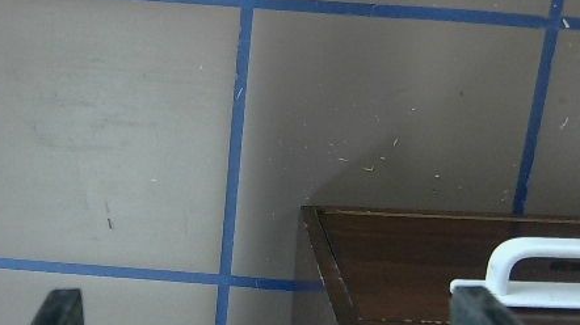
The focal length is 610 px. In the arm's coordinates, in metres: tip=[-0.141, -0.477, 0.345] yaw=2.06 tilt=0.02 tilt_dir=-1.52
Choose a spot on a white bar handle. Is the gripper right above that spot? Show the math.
White bar handle: at (515, 294)
Spot straight below the gripper: (252, 108)
Error right in the image ≈ 0.148 m
Error up in the image ≈ -0.087 m
Image right, in the arm's axes = (cos(yaw), sin(yaw)) = (cos(2.06), sin(2.06)) = (-0.470, 0.883)
Image up, in the arm's axes = (-sin(yaw), cos(yaw)) = (-0.883, -0.470)
Move = error right · image right + error up · image up = 0.148 · (-0.470, 0.883) + (-0.087) · (-0.883, -0.470) = (0.007, 0.172) m
New position = tip + move = (-0.141, -0.477) + (0.007, 0.172) = (-0.134, -0.305) m
Distance to move = √(0.007² + 0.172²) = 0.172 m
Lined up (within 0.02 m)? 0.172 ≥ 0.02, so no
